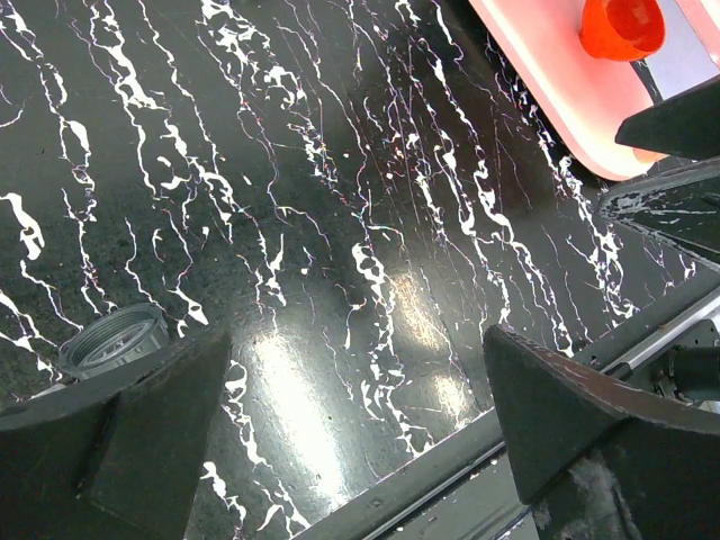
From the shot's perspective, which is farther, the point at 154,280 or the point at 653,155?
the point at 653,155

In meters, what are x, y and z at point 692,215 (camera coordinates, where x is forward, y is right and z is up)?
(0.166, 0.127, 0.022)

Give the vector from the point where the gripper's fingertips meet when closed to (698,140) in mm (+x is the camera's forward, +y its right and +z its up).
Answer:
(78, 178, 90)

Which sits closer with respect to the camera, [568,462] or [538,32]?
[568,462]

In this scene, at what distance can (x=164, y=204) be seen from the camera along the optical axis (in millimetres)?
360

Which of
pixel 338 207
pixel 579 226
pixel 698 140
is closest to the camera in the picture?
pixel 698 140

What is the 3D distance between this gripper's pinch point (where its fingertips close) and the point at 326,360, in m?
0.244

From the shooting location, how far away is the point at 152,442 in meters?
0.095

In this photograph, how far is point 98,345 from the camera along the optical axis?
0.315m

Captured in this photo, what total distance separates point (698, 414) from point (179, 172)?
380 mm

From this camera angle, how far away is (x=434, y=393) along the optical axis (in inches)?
16.48

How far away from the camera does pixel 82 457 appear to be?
0.071 m

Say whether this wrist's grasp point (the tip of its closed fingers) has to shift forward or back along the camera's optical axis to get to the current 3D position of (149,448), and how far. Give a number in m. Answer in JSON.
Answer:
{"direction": "back", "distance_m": 0.056}

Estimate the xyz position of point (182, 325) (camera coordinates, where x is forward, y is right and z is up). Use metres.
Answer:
(0.347, -0.142, -0.041)

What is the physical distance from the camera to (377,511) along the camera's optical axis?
381mm

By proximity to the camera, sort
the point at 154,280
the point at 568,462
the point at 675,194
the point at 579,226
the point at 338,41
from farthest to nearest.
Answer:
the point at 579,226, the point at 338,41, the point at 154,280, the point at 675,194, the point at 568,462

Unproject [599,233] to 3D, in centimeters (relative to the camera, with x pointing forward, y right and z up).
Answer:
(54.8, 29.9, 5.1)

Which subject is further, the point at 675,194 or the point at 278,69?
the point at 278,69

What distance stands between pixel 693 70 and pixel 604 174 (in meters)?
0.299

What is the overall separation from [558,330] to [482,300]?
0.348 feet

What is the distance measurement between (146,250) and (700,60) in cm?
80.7

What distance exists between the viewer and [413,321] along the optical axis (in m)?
0.425

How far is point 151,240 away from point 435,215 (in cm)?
27.2

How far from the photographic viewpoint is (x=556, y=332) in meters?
0.489

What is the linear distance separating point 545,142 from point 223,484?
51.2cm

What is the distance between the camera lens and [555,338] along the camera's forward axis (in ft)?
1.597

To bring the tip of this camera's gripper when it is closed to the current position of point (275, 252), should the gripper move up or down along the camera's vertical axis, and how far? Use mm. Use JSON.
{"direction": "up", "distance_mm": 38}
